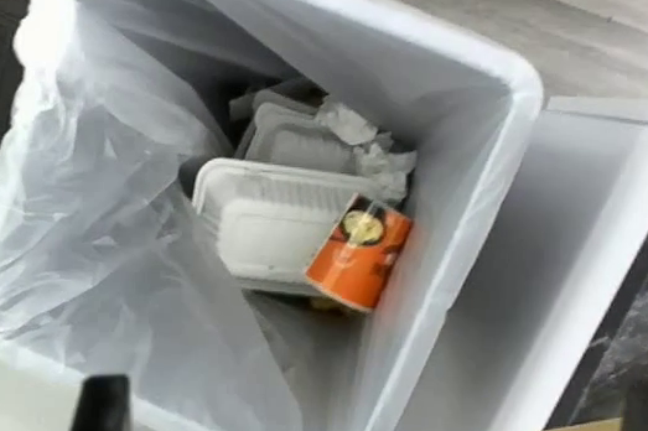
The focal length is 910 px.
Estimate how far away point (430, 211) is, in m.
0.871
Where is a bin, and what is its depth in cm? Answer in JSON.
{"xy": [172, 19], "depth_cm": 82.6}
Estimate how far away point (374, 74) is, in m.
0.815
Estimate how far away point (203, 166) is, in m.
1.081
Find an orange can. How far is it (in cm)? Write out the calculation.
Position in the image: (348, 273)
Edges: (335, 299), (386, 206)
Apparent size = √((386 - 335)² + (299 - 206)²) = 106 px
Physical size ≈ 11.8 cm
Depth = focal length · physical size / apparent size = 910 · 11.8 / 106 = 101.3 cm
